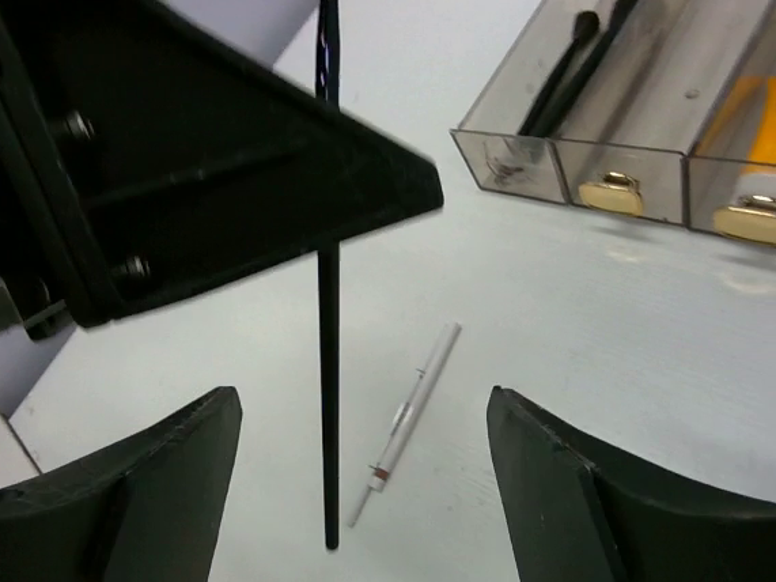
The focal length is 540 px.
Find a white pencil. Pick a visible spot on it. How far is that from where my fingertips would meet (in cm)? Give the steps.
Where the fingertips would meet: pixel (361, 399), depth ≈ 14.9 cm
White pencil: pixel (409, 414), depth ≈ 36.6 cm
Ahead = object depth − fingertip depth = 36.6 − 14.9 = 21.7 cm
Right of the fingertips ≈ 3.3 cm
Down from the fingertips ≈ 4.0 cm
Distance = √(ahead² + right² + down²) = √(21.7² + 3.3² + 4.0²) = 22.3 cm
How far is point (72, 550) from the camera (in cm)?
6.8
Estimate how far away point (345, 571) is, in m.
0.336
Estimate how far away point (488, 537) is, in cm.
30.5
